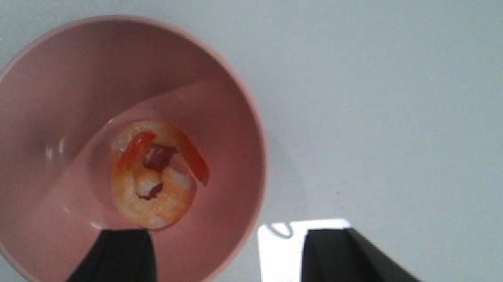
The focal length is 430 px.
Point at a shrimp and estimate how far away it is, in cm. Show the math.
Pixel: (153, 194)
Opposite edges: (122, 213), (181, 132)
Size in pixels = sqrt((181 - 122)**2 + (213 - 132)**2) = 100 px
Real size ~ 5.5 cm
Distance = focal length * real size / size in pixels = 430 * 5.5 / 100 = 23.6 cm
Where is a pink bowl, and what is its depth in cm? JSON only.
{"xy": [100, 73], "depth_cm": 22.4}
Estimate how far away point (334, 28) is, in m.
0.258
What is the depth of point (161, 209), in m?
0.237
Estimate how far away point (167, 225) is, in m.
0.239
